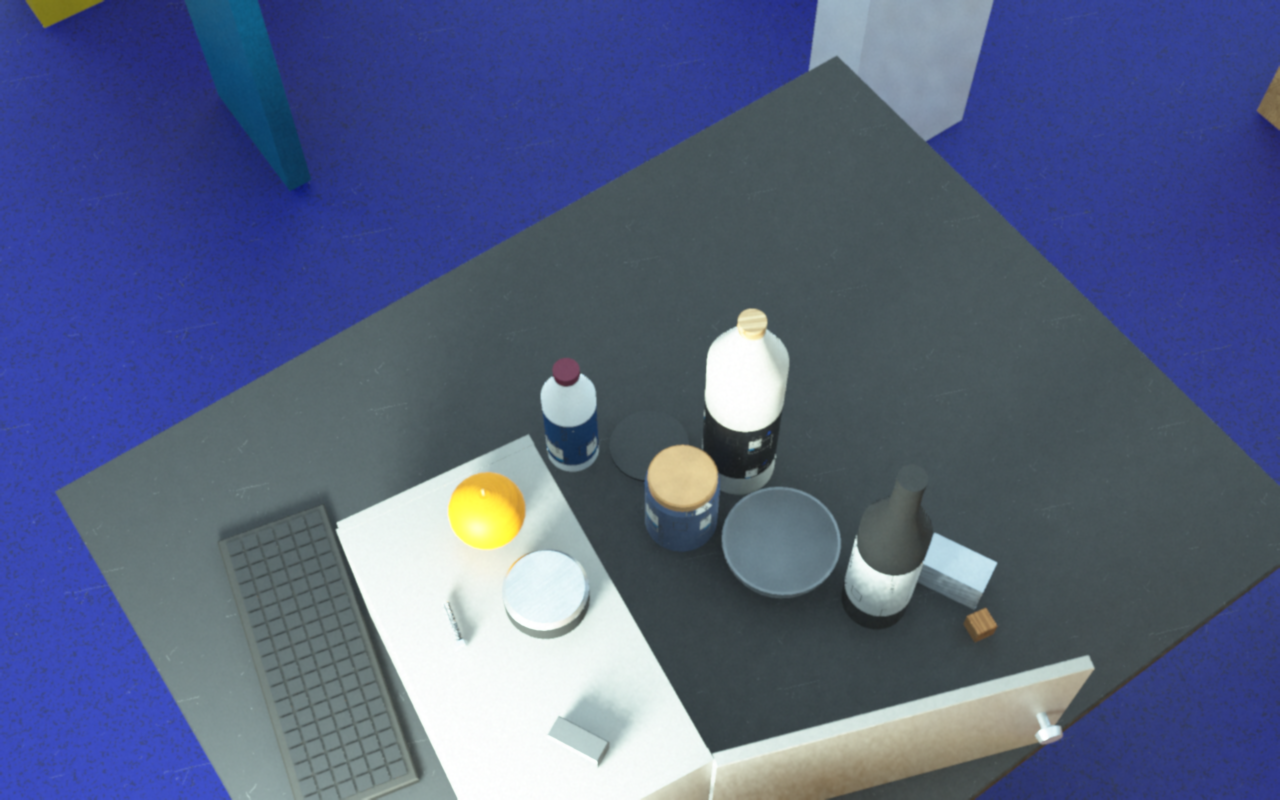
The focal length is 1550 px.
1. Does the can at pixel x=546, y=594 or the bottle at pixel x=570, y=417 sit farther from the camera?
bottle
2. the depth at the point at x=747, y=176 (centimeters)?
209
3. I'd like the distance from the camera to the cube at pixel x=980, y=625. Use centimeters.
174
